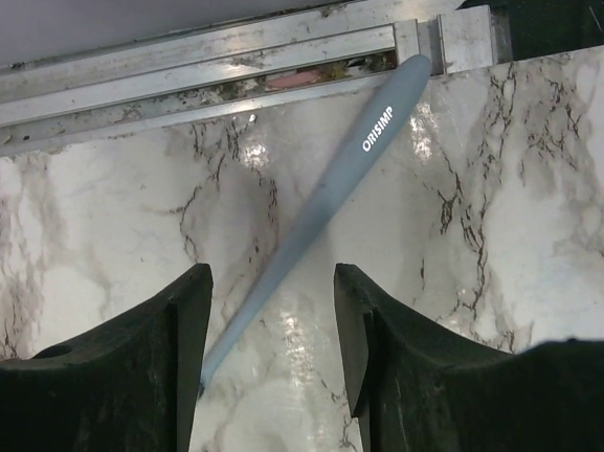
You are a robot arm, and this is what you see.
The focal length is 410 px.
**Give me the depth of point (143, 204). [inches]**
I'd estimate 6.8in.

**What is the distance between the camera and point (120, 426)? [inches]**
The camera is 2.6in from point (120, 426).

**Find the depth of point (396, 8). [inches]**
It's roughly 7.5in from the lens.

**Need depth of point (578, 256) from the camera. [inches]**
Somewhere near 6.7in.

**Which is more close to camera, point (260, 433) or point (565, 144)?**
Point (565, 144), it seems.

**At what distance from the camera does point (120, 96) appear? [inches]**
Roughly 7.2in.

